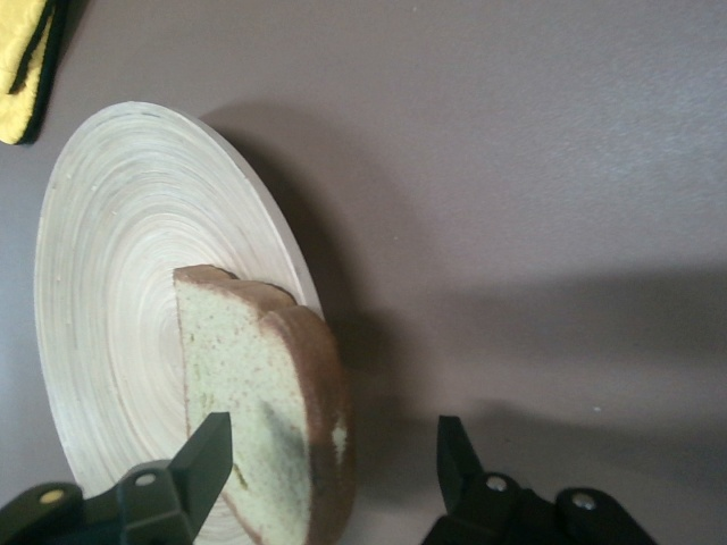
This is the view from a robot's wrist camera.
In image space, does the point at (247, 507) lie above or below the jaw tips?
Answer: Below
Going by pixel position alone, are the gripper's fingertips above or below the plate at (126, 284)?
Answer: Below
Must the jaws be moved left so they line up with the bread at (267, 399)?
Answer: Yep
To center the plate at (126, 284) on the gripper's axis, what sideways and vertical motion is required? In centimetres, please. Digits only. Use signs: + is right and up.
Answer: (-16.0, 3.5)
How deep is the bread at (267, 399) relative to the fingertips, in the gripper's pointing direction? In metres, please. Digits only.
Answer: 0.010
